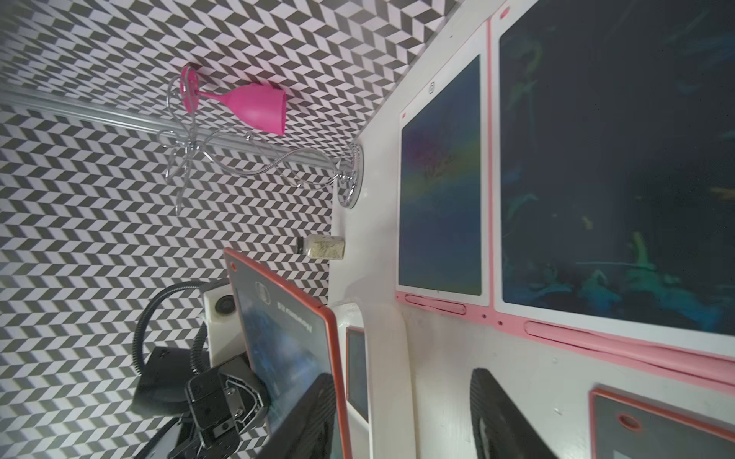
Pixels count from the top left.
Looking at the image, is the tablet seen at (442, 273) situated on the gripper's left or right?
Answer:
right
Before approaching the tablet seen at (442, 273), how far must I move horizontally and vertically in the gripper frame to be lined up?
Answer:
0.070 meters to the right, then 0.076 meters down
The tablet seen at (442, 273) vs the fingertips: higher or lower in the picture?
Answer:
higher
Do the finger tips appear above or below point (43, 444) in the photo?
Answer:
above
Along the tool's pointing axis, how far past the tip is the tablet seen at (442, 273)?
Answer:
0.179 meters
